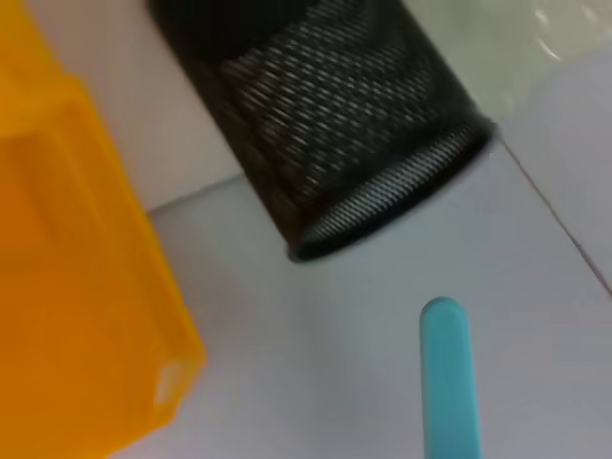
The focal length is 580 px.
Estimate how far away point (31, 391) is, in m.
0.302
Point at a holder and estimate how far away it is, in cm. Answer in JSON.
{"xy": [355, 115], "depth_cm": 16.8}
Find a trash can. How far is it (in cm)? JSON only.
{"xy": [68, 238], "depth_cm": 33.0}
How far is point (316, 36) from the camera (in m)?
0.173
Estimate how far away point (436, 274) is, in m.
0.411
